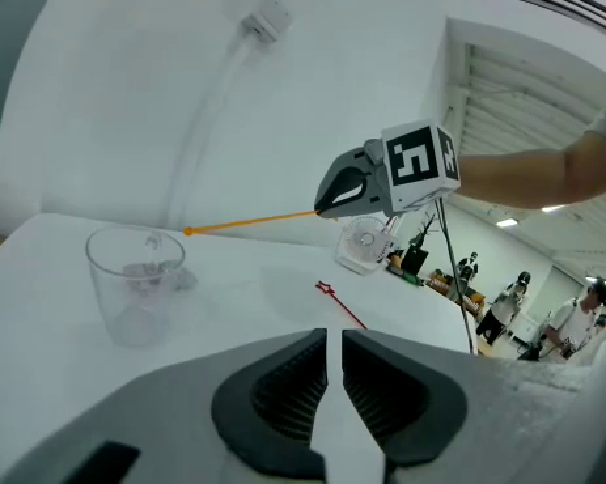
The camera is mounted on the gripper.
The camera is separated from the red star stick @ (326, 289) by 43 cm.
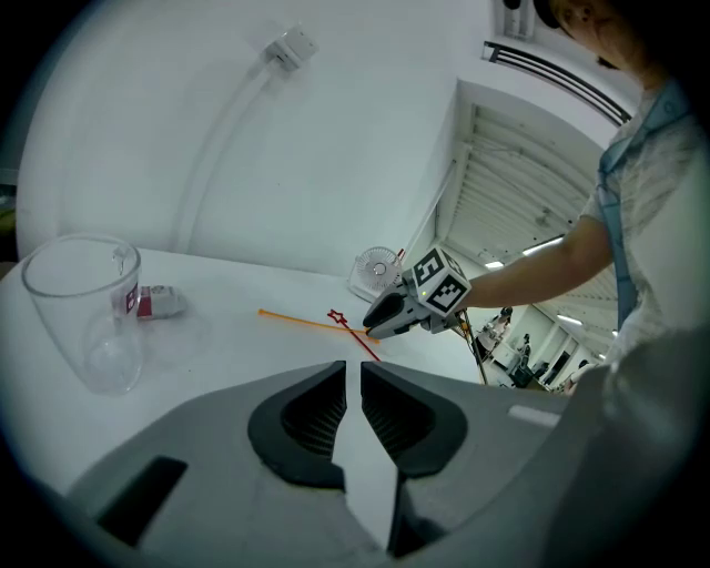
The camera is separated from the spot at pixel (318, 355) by 22 cm.
